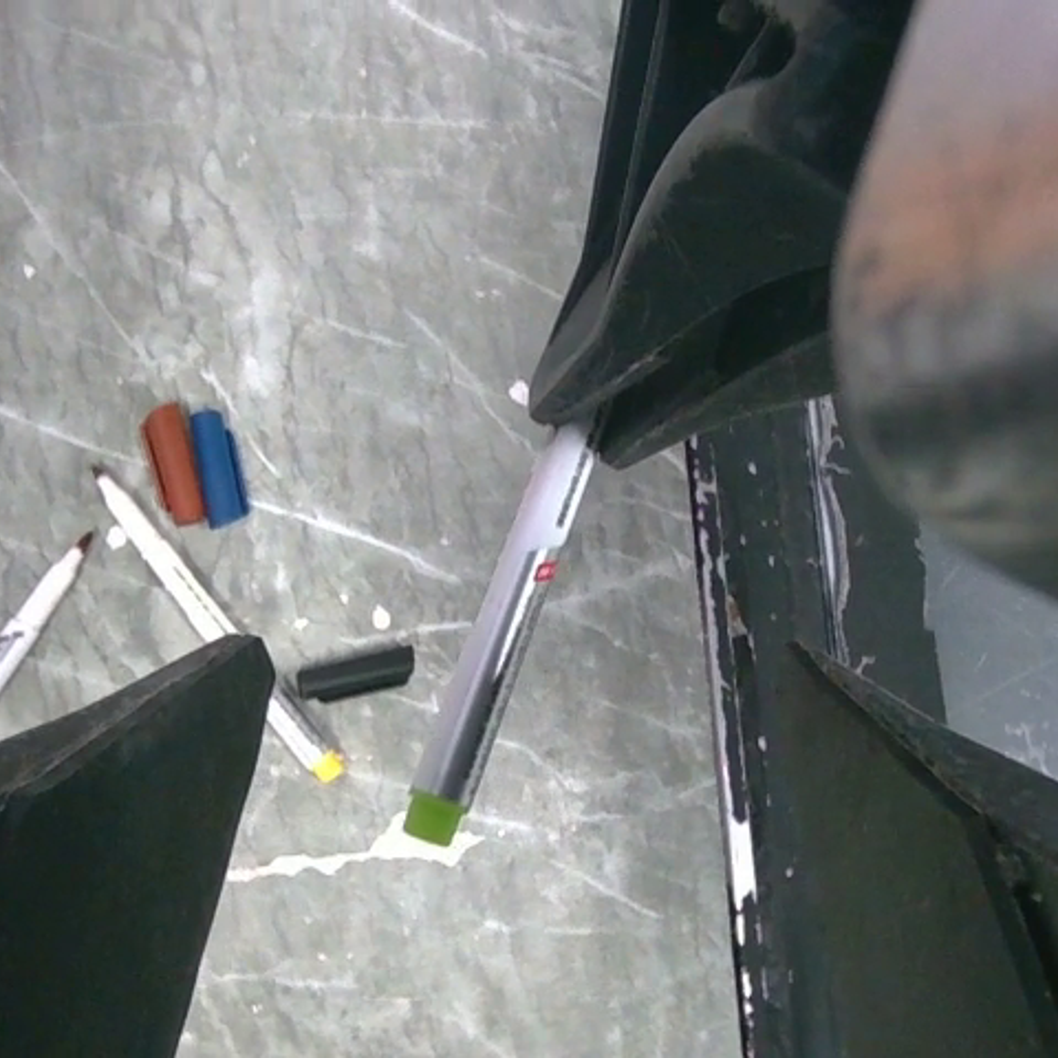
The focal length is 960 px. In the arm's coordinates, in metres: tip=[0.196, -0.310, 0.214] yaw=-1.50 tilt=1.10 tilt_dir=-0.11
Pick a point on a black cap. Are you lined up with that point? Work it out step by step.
Black cap: pixel (353, 671)
Going straight down, the gripper lands at: (498, 650)
Gap right in the picture ≈ -0.001 m
Gap up in the picture ≈ 0.002 m
Picture right, in the arm's axes = (cos(yaw), sin(yaw)) = (cos(-1.50), sin(-1.50)) = (0.071, -0.997)
Picture up, in the arm's axes = (-sin(yaw), cos(yaw)) = (0.997, 0.071)
Move = gap right · picture right + gap up · picture up = -0.001 · (0.071, -0.997) + 0.002 · (0.997, 0.071) = (0.002, 0.001) m
New position = tip + move = (0.196, -0.310) + (0.002, 0.001) = (0.198, -0.309) m
Length of the move = √(0.002² + 0.001²) = 0.002 m
Lined up (within 0.02 m)? 0.002 < 0.02, so yes
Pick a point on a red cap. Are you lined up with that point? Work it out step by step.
Red cap: pixel (170, 463)
Going straight down, the gripper lands at: (498, 650)
Gap right in the picture ≈ -0.067 m
Gap up in the picture ≈ 0.071 m
Picture right, in the arm's axes = (cos(yaw), sin(yaw)) = (cos(-1.50), sin(-1.50)) = (0.071, -0.997)
Picture up, in the arm's axes = (-sin(yaw), cos(yaw)) = (0.997, 0.071)
Move = gap right · picture right + gap up · picture up = -0.067 · (0.071, -0.997) + 0.071 · (0.997, 0.071) = (0.066, 0.072) m
New position = tip + move = (0.196, -0.310) + (0.066, 0.072) = (0.262, -0.238) m
Length of the move = √(0.066² + 0.072²) = 0.098 m
Lined up (within 0.02 m)? 0.098 ≥ 0.02, so no
